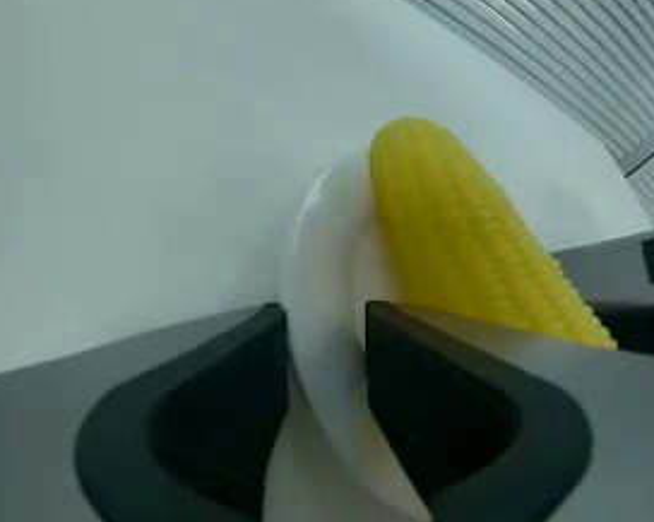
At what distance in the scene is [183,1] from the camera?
17.1 cm

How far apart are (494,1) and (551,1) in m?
0.096

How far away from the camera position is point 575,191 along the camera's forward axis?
34.5 centimetres

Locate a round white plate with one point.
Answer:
(325,258)

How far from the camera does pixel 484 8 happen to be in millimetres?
421

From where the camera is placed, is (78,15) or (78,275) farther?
(78,15)

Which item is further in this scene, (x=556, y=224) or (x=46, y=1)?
(x=556, y=224)

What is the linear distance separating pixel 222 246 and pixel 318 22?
0.710ft

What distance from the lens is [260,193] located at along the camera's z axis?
0.465 feet

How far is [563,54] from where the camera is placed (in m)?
0.466

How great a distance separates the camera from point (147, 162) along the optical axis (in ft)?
0.397

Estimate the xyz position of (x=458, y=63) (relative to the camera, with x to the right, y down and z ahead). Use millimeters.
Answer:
(158, -223, 365)

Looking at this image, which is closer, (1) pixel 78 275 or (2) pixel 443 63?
(1) pixel 78 275

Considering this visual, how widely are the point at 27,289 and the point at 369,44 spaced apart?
11.30 inches

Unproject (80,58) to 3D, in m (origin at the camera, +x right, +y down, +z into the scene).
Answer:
(-0.107, -0.078, 0.120)

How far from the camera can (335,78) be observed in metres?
0.212

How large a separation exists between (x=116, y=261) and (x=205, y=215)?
35mm

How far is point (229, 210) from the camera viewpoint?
131 mm
